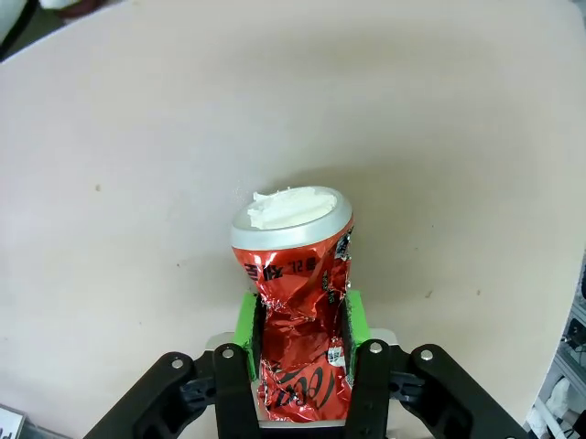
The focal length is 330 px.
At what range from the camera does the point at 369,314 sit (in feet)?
0.611

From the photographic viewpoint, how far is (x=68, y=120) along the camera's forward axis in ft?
0.502

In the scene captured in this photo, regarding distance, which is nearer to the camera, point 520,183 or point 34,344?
point 520,183

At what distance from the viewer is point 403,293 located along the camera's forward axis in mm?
182

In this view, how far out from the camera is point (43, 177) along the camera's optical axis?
16.3 cm

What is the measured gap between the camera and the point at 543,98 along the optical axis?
144mm

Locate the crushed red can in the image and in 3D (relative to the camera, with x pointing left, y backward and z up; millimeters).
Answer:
[291,241], at (1, -121, -6)

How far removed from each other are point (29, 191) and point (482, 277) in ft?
0.957

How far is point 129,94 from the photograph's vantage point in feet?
0.491

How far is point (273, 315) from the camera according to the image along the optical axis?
0.441ft

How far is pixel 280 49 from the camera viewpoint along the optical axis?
14.3 cm

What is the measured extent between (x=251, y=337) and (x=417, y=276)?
0.356ft

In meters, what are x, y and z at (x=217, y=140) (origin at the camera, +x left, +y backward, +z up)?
(0.038, -0.157, 0.042)

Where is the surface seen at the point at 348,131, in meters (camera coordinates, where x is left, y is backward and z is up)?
(-0.027, -0.155, 0.046)

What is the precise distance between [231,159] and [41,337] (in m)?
0.217

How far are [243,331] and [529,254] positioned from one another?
0.590ft

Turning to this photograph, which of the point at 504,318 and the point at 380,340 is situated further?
the point at 504,318

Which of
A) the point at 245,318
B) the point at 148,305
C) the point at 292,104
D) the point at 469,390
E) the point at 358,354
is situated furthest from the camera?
the point at 148,305
